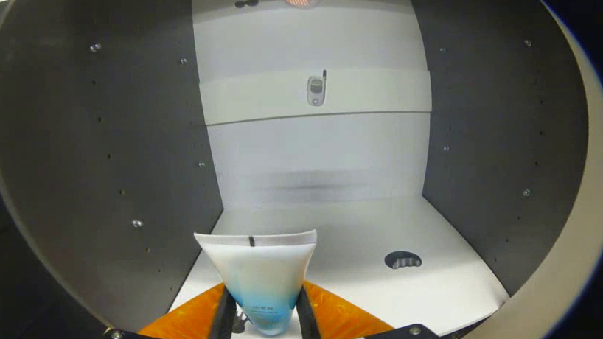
How far from the camera would you say the white back panel located at (x=314, y=149) is? Round it. Don't use digits.
thirteen inches
distance from camera to pixel (x=417, y=281)? Round it. Don't use digits.
eight inches
Say whether the open cabinet located at (x=101, y=127) sits closer to the lens than the mobile phone located at (x=315, y=90) does. (Y/N)
Y
For this image, determine the depth of pixel (x=283, y=163). Round it. Don't use digits.
fourteen inches
What's the depth of pixel (x=319, y=32) in this frame? Round it. Don't use digits.
eleven inches
So which is further, pixel (x=108, y=275) or pixel (x=267, y=212)?
pixel (x=267, y=212)
